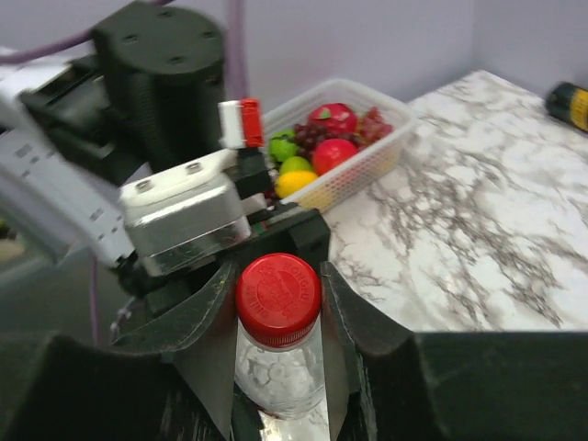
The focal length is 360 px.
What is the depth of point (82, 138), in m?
0.236
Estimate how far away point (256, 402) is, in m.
0.196
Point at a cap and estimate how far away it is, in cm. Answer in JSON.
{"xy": [278, 288], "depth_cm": 12.7}
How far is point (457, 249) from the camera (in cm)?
52.6
